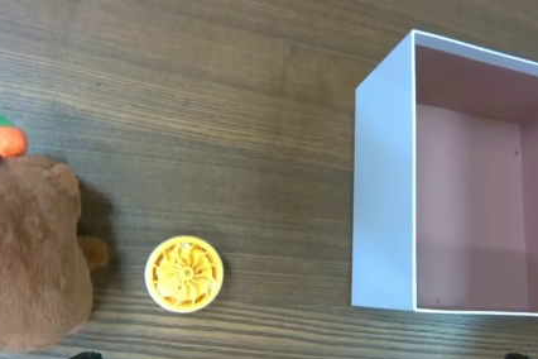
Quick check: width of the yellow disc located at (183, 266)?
5.0 cm.
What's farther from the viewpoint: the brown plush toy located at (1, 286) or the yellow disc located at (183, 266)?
The yellow disc.
